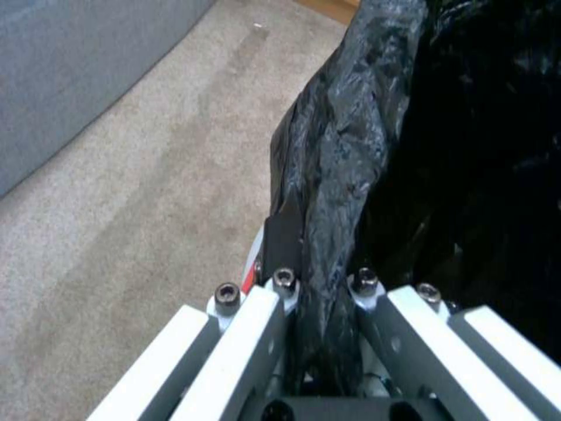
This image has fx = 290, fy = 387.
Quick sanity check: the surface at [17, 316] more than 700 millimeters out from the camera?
No
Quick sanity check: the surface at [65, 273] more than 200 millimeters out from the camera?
Yes
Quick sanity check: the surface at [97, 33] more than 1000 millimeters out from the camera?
No
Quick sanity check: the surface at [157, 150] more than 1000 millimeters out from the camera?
No
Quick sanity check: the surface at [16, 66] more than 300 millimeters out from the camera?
Yes
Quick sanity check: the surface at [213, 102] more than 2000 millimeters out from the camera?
No
